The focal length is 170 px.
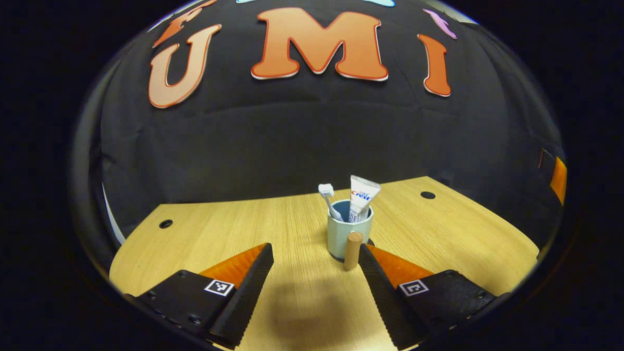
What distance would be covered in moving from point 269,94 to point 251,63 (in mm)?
108

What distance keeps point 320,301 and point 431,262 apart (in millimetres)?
227

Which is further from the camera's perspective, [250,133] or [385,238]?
[250,133]

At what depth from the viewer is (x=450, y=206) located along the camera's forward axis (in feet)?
1.242

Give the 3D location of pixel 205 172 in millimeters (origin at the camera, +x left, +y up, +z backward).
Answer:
(302, 11, -406)

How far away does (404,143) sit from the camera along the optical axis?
0.443 metres

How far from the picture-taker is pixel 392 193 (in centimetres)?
48.8

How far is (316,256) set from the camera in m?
0.290

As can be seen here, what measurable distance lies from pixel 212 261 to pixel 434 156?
740 mm

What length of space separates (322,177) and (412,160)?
0.309 metres

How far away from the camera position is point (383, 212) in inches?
15.83

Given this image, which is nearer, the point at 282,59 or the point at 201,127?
the point at 282,59

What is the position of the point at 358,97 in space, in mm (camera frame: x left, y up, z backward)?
(-113, 219, -361)

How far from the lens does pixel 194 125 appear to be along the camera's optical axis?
33.5 cm

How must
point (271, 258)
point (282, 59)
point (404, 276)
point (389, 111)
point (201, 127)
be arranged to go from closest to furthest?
point (404, 276), point (271, 258), point (282, 59), point (201, 127), point (389, 111)

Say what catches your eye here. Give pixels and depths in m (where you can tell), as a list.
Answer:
- table [229,229]: 0.362 m
- dark coaster [369,242]
- toothpaste [361,197]
- toothbrush [326,192]
- cup [348,237]

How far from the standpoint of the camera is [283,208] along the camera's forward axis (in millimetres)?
452

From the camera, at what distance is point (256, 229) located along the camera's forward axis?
36.6cm
